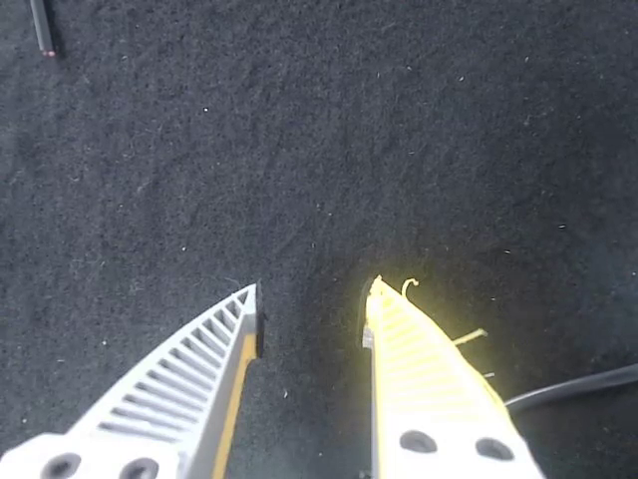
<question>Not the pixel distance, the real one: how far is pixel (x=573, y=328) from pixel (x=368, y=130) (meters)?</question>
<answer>It's about 0.094 m.</answer>
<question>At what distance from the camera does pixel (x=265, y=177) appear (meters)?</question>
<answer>Roughly 0.162 m from the viewpoint.</answer>
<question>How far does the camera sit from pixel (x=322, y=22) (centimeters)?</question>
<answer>Somewhere near 17.1 cm.</answer>
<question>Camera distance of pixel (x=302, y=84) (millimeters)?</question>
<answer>Around 167 mm.</answer>
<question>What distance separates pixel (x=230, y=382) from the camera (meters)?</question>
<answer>Looks like 0.092 m.</answer>
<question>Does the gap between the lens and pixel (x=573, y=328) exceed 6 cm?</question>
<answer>Yes.</answer>
